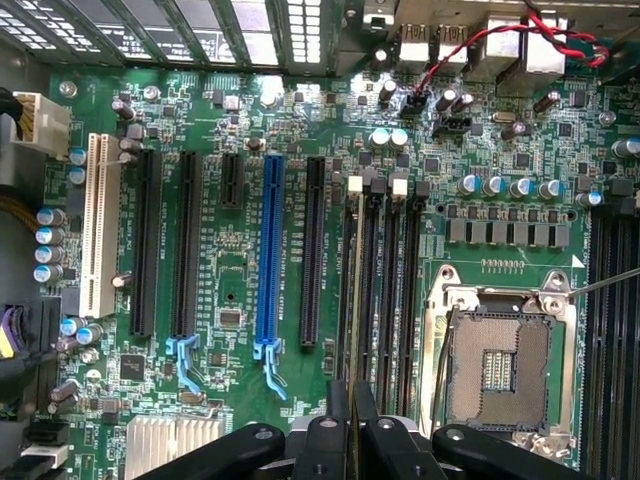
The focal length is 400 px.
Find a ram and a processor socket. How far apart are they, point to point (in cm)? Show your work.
Ram: at (352, 300), depth: about 19.5 cm
Processor socket: at (504, 365), depth: about 19.6 cm
Offset across the image: about 8.3 cm
Depth offset = 19.6 - 19.5 = 0.1 cm
Distance = sqrt(offset across the image^2 + depth offset^2) = sqrt(8.3^2 + 0.1^2) = 8.3 cm
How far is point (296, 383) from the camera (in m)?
0.196
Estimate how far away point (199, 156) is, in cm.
19.4
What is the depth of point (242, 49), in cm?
17.6
